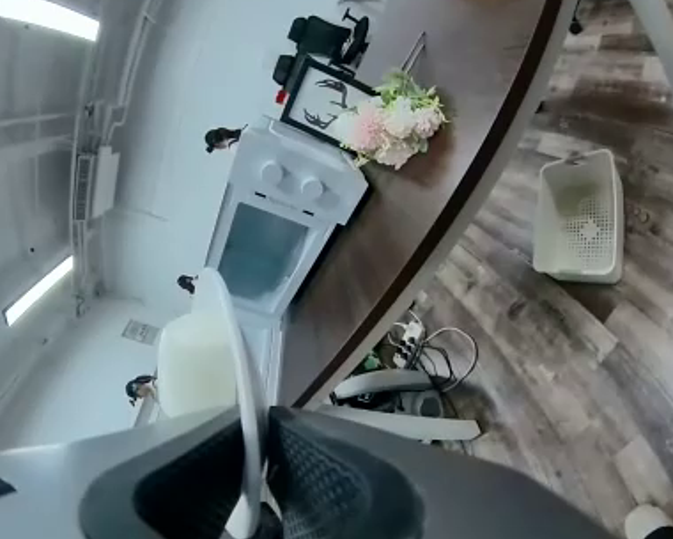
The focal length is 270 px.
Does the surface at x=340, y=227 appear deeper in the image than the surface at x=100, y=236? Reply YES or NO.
NO
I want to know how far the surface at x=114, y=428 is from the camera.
2.32 m
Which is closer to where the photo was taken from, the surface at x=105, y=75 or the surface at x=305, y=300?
the surface at x=305, y=300
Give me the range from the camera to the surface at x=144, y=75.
2.33 m
